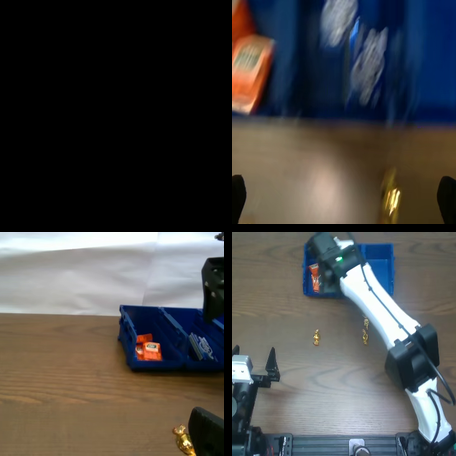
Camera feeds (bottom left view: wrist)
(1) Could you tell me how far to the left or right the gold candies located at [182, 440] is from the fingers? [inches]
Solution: Something like 5 in to the right.
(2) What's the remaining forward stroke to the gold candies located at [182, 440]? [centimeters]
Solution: Looks like 12 cm.
